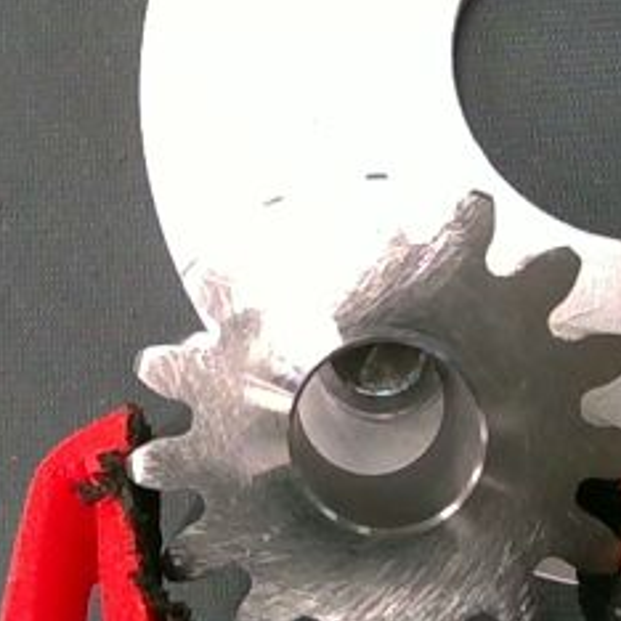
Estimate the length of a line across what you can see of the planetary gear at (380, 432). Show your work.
True size ≈ 3.7 cm
Opposite edges: (198, 574), (574, 283)
Apparent size = √((574 - 198)² + (574 - 283)²) = 475 px
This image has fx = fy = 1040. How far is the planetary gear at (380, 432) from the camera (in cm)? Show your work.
Distance from the camera = focal length · true size / apparent size = 1040 · 3.7 / 475 = 8.1 cm
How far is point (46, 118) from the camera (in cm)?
15.1
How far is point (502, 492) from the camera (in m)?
0.080
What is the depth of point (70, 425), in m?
0.142
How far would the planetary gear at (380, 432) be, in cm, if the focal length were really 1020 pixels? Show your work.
Distance from the camera = focal length · true size / apparent size = 1020 · 3.7 / 475 = 7.9 cm
